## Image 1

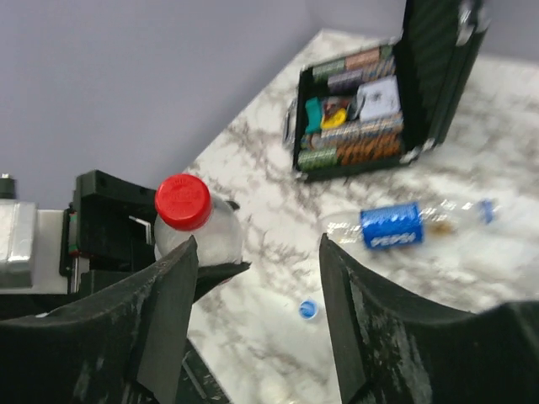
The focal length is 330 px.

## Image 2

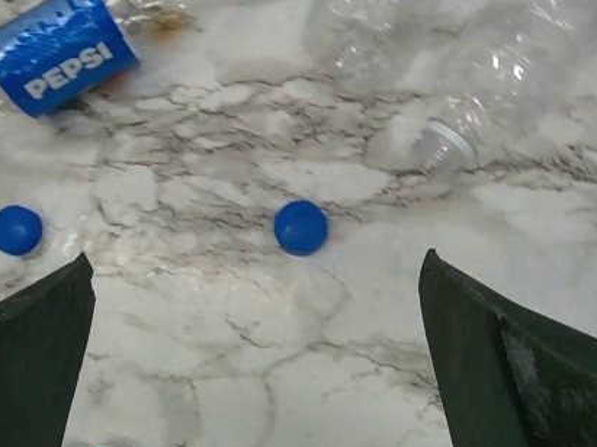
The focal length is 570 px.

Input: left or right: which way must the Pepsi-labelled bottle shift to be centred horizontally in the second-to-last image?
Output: left
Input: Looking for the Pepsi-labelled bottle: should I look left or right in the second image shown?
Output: left
